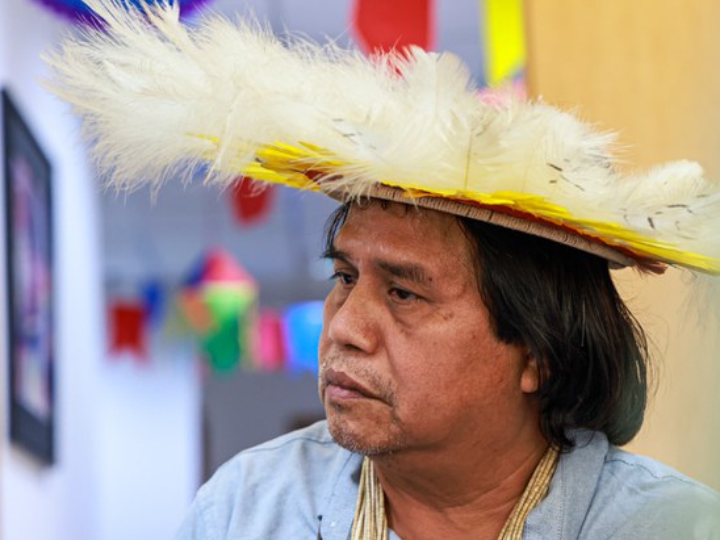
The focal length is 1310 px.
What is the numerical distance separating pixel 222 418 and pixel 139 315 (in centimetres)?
115

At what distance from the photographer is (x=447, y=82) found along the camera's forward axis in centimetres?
147

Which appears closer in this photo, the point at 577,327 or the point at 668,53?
the point at 577,327

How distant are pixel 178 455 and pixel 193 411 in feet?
1.26

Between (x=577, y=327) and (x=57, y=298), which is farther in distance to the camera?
(x=57, y=298)

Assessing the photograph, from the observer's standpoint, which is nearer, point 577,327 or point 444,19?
point 577,327

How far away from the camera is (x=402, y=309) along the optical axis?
5.52 ft

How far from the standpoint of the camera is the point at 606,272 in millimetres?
1814

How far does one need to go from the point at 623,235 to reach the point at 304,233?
25.7 feet

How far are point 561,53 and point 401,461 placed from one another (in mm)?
1202

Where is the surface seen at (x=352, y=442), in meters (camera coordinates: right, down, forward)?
(-0.01, 0.21, 1.63)

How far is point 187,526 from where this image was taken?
177 cm

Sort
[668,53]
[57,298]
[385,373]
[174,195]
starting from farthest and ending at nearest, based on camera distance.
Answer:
[174,195], [57,298], [668,53], [385,373]

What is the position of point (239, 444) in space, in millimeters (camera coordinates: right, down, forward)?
(-947, 1378, 10354)

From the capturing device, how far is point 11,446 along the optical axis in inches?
133

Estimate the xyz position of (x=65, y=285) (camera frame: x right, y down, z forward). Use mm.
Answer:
(-1026, 55, 4606)

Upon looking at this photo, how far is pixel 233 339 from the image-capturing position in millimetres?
9022

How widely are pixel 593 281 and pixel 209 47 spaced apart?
63cm

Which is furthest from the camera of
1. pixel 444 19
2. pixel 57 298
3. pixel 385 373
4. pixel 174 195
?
pixel 174 195

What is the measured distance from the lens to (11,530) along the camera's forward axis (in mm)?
3408

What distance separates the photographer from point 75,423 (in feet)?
16.2

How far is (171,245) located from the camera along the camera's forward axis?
963cm

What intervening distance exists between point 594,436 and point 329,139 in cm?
59
